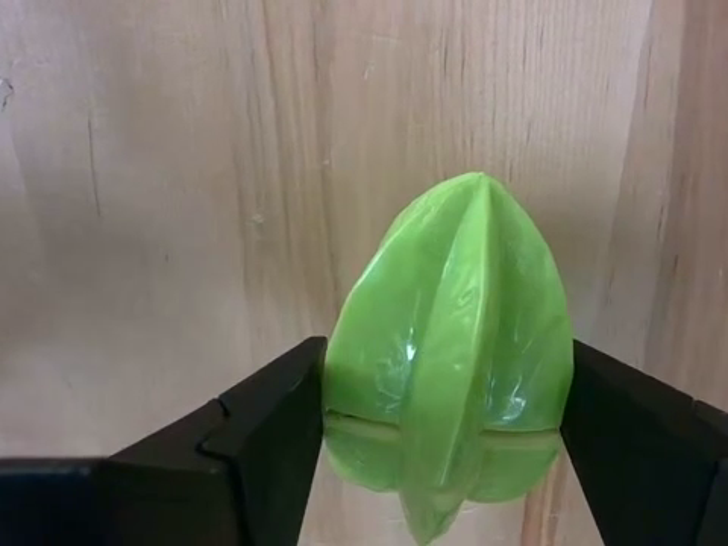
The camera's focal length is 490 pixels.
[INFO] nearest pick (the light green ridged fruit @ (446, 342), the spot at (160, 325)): the light green ridged fruit @ (446, 342)
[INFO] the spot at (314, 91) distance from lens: 10.8 cm
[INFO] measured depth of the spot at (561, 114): 10.7 cm
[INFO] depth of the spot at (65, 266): 12.5 cm
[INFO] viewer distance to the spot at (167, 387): 13.7 cm
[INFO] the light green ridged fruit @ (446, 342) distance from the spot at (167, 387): 8.7 cm
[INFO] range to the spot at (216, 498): 5.5 cm
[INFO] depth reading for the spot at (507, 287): 8.7 cm
